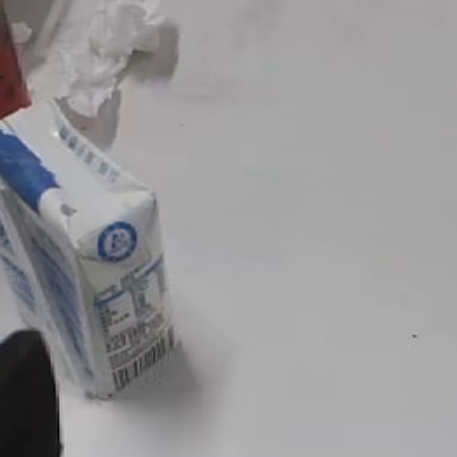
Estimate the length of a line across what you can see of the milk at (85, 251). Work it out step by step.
True size ≈ 11.5 cm
Edges: (33, 105), (133, 384)
Size in the image = √((133 - 33)² + (384 - 105)²) = 296 px
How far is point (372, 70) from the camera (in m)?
0.47
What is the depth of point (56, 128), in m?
0.29
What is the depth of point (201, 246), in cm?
39.0
